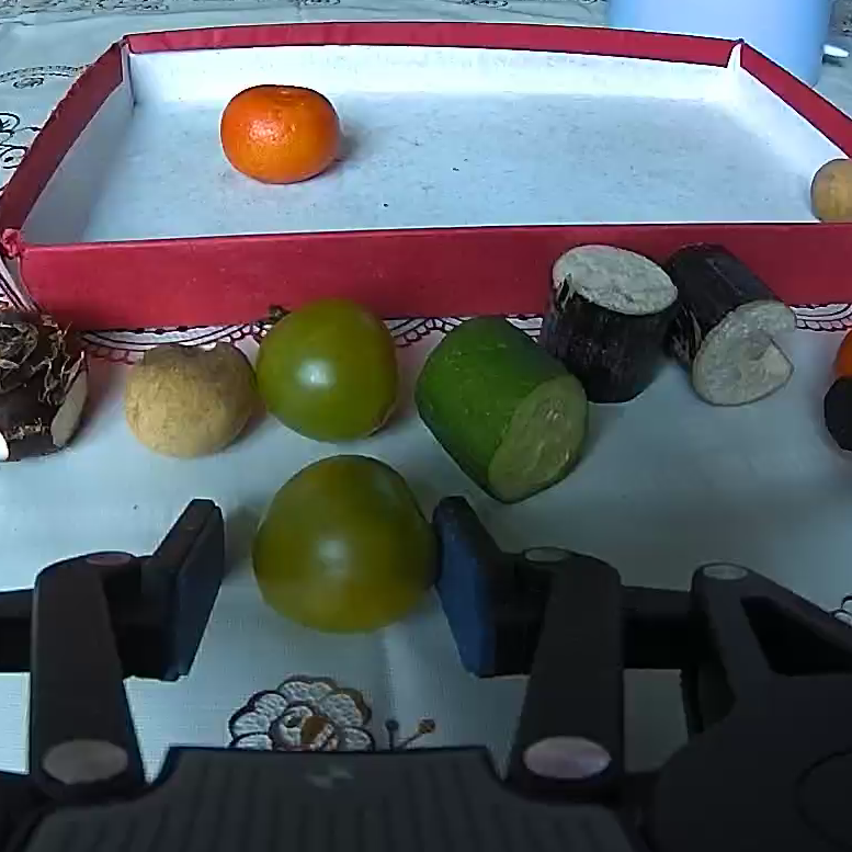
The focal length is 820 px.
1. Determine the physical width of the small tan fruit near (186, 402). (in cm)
3.0 cm
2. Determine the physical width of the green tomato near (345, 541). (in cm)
3.2 cm
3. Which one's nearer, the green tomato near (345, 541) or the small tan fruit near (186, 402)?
the green tomato
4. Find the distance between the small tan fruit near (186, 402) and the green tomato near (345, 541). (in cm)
6.1 cm
